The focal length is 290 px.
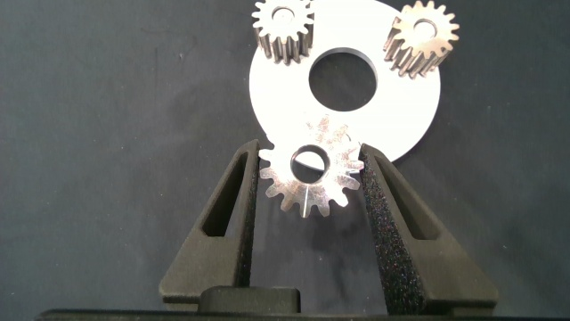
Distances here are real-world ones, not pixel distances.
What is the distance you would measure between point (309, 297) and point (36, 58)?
0.284 metres

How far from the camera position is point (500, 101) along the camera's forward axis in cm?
21.2

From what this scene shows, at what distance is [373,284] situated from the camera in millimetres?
197

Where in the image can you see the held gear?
(311, 175)

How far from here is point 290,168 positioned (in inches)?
4.46

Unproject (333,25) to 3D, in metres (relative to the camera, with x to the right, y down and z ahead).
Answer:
(0.037, -0.102, 0.219)

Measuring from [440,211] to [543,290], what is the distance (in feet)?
0.266

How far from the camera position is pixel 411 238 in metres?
0.076

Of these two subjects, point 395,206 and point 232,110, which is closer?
point 395,206

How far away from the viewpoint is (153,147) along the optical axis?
217 millimetres

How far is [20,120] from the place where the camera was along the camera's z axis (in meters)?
0.224

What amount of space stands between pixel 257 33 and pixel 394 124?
114 mm

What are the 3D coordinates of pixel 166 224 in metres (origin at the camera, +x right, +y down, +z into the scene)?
(-0.086, 0.046, 0.208)

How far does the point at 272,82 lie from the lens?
21.4cm

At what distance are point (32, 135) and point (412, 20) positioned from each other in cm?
29.0

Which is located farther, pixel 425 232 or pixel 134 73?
pixel 134 73

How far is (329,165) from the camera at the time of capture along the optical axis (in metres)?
0.113

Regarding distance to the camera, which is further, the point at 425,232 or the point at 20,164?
the point at 20,164
